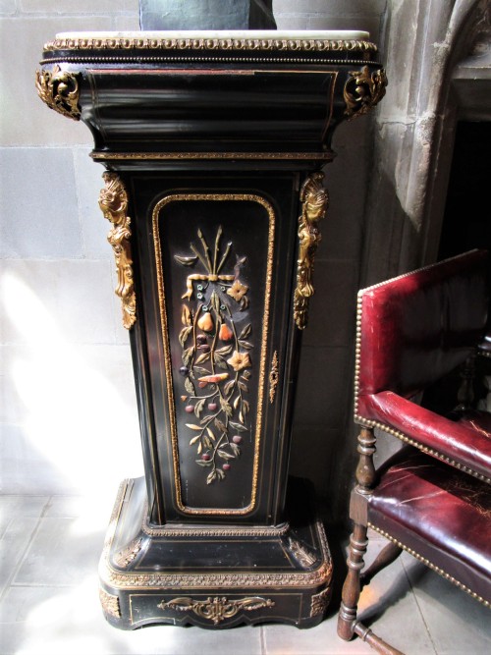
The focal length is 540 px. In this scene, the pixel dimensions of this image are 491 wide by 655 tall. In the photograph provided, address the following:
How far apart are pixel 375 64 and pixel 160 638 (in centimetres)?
151

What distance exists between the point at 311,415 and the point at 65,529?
0.93 metres

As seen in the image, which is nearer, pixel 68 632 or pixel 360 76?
pixel 360 76

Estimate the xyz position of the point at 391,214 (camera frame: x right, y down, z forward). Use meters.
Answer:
(0.41, -0.31, 1.52)

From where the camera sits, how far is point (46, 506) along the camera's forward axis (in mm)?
1964

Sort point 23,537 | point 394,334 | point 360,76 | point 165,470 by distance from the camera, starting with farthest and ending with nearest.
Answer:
point 23,537
point 165,470
point 394,334
point 360,76

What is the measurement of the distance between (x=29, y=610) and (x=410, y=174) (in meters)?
1.62

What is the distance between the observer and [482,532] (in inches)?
45.5

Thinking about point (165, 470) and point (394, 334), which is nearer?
point (394, 334)

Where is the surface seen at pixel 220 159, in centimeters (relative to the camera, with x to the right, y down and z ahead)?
(-5, -35, 113)

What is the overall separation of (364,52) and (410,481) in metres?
0.95

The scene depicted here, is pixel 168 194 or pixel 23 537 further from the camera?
pixel 23 537

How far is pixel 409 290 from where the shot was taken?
1265 mm

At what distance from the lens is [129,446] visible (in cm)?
196

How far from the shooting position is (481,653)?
4.82 feet

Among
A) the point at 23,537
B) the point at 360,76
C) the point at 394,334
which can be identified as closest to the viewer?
the point at 360,76

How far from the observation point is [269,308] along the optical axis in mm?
1284

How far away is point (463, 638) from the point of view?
151 cm

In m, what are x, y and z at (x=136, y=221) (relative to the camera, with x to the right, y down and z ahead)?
(-0.24, -0.23, 1.20)

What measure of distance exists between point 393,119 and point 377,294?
564mm

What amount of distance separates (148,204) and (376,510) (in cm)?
88

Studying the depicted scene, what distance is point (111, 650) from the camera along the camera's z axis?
57.6 inches

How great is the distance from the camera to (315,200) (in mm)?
1165
